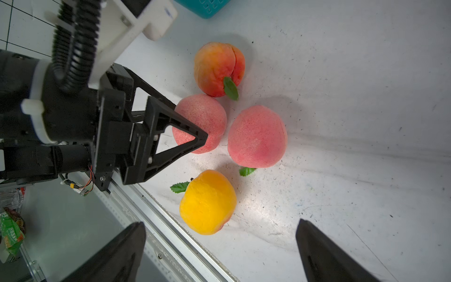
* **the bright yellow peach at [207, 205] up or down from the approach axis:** down
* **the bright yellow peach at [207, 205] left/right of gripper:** left
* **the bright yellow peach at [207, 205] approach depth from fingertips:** 3.0 inches
